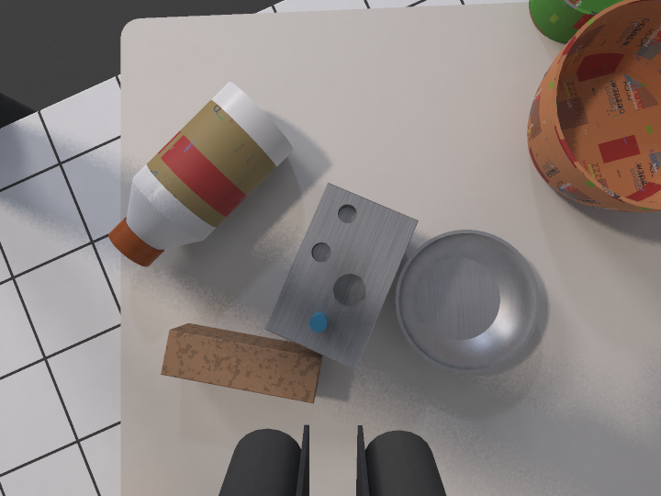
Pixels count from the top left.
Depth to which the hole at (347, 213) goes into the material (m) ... 0.011
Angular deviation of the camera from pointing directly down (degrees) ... 3
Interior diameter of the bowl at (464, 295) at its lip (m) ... 0.082
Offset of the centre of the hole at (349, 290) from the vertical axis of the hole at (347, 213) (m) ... 0.039
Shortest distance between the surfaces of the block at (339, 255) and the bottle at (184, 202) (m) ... 0.037
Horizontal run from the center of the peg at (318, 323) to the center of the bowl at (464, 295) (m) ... 0.087
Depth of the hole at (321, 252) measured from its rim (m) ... 0.011
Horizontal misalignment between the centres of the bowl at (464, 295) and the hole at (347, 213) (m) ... 0.087
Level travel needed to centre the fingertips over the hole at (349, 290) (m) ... 0.023
